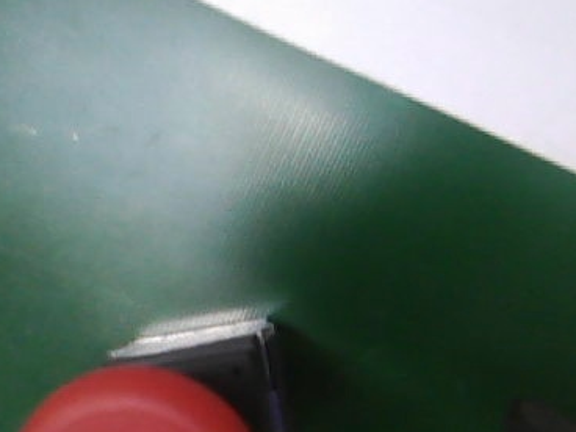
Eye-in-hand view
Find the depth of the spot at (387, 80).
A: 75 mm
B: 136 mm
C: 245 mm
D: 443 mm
C
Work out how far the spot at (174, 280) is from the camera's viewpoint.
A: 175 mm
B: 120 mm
A
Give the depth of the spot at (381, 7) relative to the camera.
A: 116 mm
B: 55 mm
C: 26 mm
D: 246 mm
D
